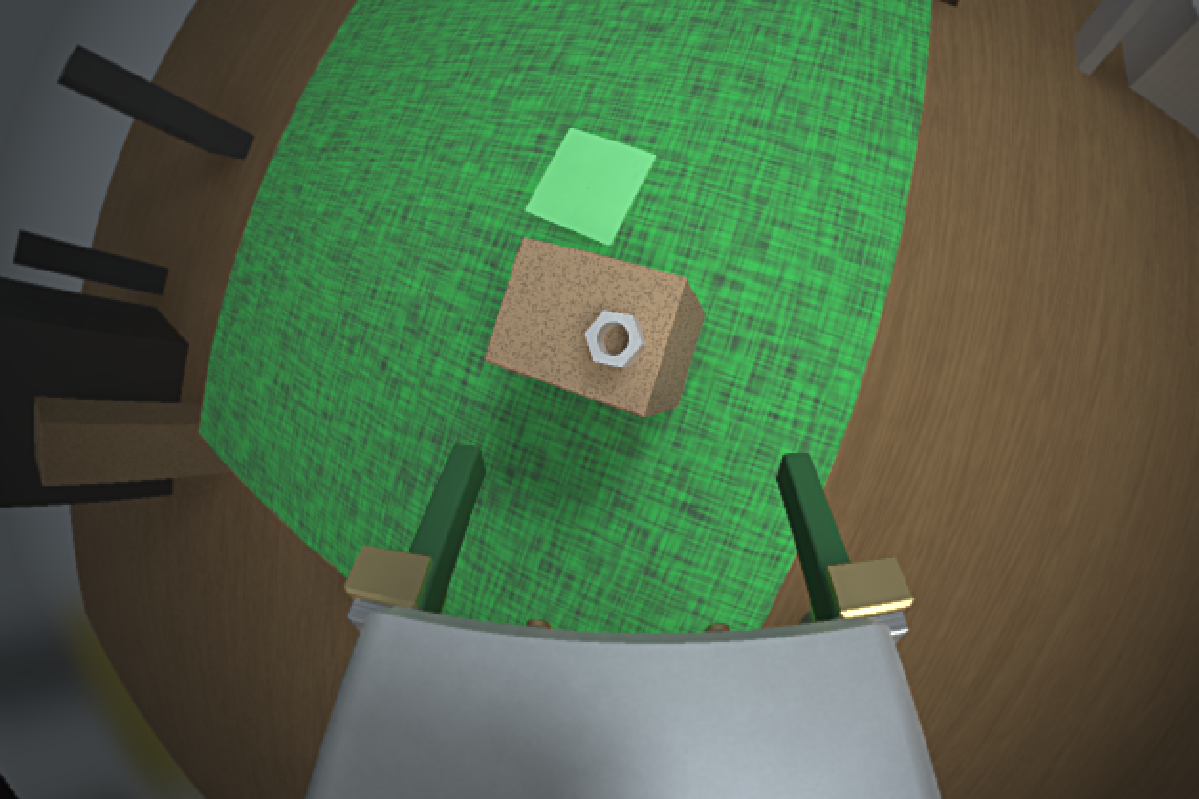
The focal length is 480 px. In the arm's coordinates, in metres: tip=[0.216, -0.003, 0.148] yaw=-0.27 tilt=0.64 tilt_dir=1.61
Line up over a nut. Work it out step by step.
Nut: pixel (601, 333)
Going straight down, the gripper lands at: (683, 429)
Gap right in the image ≈ -0.020 m
Gap up in the image ≈ 0.044 m
Image right, in the arm's axes = (cos(yaw), sin(yaw)) = (cos(-0.27), sin(-0.27)) = (0.964, -0.267)
Image up, in the arm's axes = (-sin(yaw), cos(yaw)) = (0.267, 0.964)
Move = gap right × image right + gap up × image up = -0.020 × (0.964, -0.267) + 0.044 × (0.267, 0.964) = (-0.008, 0.048) m
Target = tip + move = (0.216, -0.003) + (-0.008, 0.048) = (0.208, 0.045) m
Length of the move = √((-0.008)² + 0.048²) = 0.049 m
Lined up before the move (within 0.02 m)? 0.049 ≥ 0.02, so no
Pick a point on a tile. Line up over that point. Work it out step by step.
Tile: pixel (591, 186)
Going straight down, the gripper lands at: (683, 429)
Gap right in the image ≈ -0.060 m
Gap up in the image ≈ 0.149 m
Image right, in the arm's axes = (cos(yaw), sin(yaw)) = (cos(-0.27), sin(-0.27)) = (0.964, -0.267)
Image up, in the arm's axes = (-sin(yaw), cos(yaw)) = (0.267, 0.964)
Move = gap right × image right + gap up × image up = -0.060 × (0.964, -0.267) + 0.149 × (0.267, 0.964) = (-0.018, 0.160) m
Target = tip + move = (0.216, -0.003) + (-0.018, 0.160) = (0.198, 0.157) m
Length of the move = √((-0.018)² + 0.160²) = 0.161 m
Lined up before the move (within 0.02 m)? 0.161 ≥ 0.02, so no
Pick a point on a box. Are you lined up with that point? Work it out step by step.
Box: pixel (570, 302)
Going straight down, the gripper lands at: (683, 429)
Gap right in the image ≈ -0.034 m
Gap up in the image ≈ 0.057 m
Image right, in the arm's axes = (cos(yaw), sin(yaw)) = (cos(-0.27), sin(-0.27)) = (0.964, -0.267)
Image up, in the arm's axes = (-sin(yaw), cos(yaw)) = (0.267, 0.964)
Move = gap right × image right + gap up × image up = -0.034 × (0.964, -0.267) + 0.057 × (0.267, 0.964) = (-0.018, 0.064) m
Target = tip + move = (0.216, -0.003) + (-0.018, 0.064) = (0.198, 0.061) m
Length of the move = √((-0.018)² + 0.064²) = 0.066 m
Lined up (within 0.02 m)? 0.066 ≥ 0.02, so no
